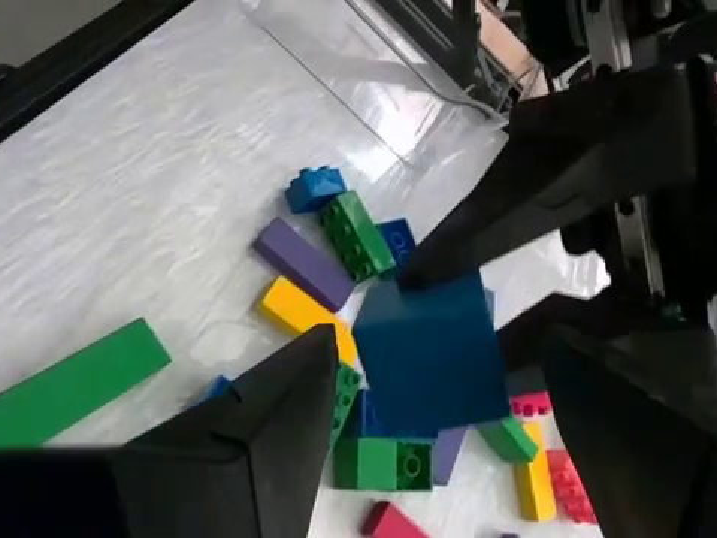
<question>what depth is point (484, 458) at
(in inches) Number only.</question>
<answer>15</answer>
<question>what depth is point (402, 238) at
(in inches) Number only.</question>
<answer>15</answer>
<question>what depth is point (256, 24) at
(in inches) Number only.</question>
<answer>16</answer>
<question>what depth is point (293, 483) at
(in inches) Number only.</question>
<answer>3</answer>
<question>what depth is point (704, 91) at
(in inches) Number only.</question>
<answer>5</answer>
<question>what depth is point (36, 93) at
(in inches) Number only.</question>
<answer>12</answer>
<question>What distance is there between point (484, 458) and point (402, 238) in inches? Number only.</question>
<answer>8</answer>
